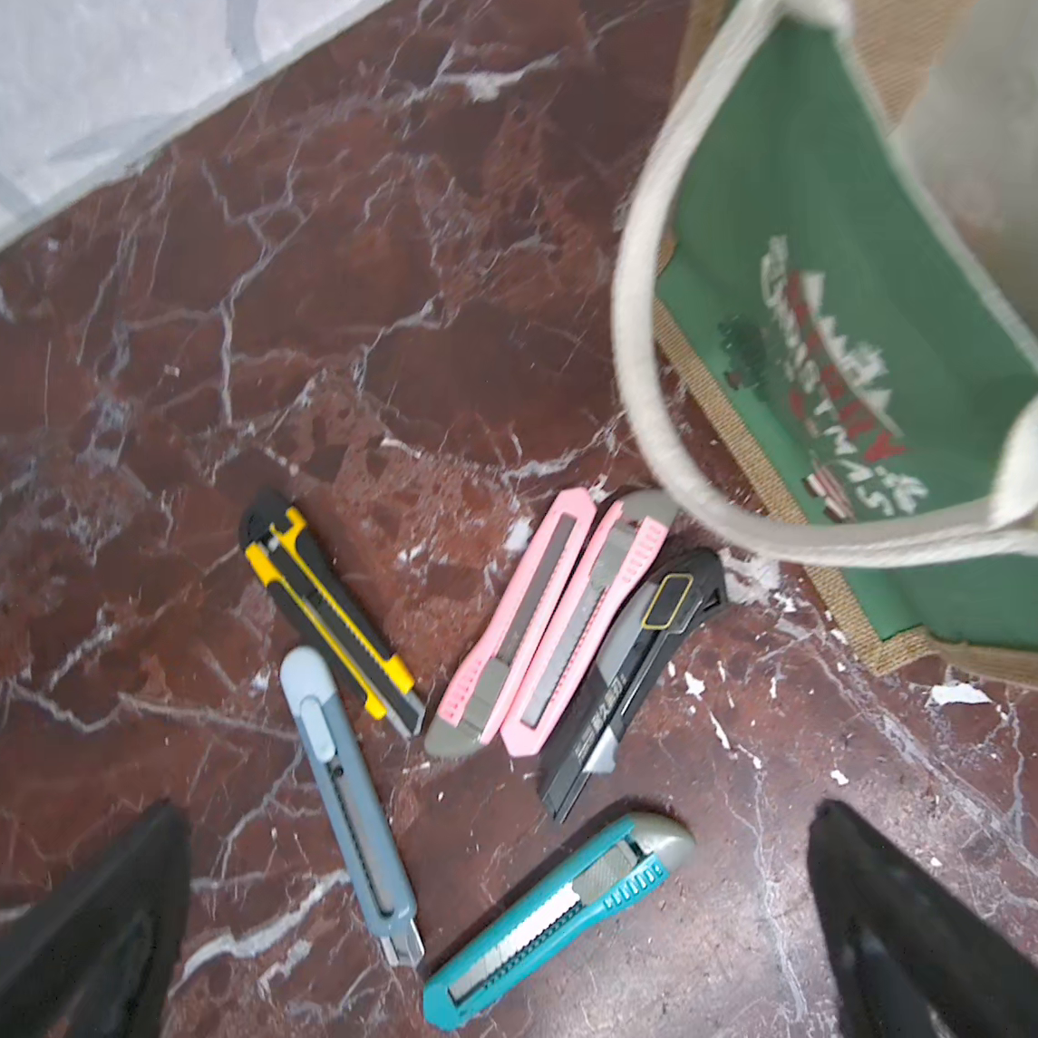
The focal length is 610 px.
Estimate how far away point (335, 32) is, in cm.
45.0
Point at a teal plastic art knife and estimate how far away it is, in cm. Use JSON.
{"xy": [638, 850], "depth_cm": 30.9}
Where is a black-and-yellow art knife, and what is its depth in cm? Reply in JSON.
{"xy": [282, 548], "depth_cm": 35.7}
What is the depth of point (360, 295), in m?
0.403
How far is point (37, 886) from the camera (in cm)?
35.5
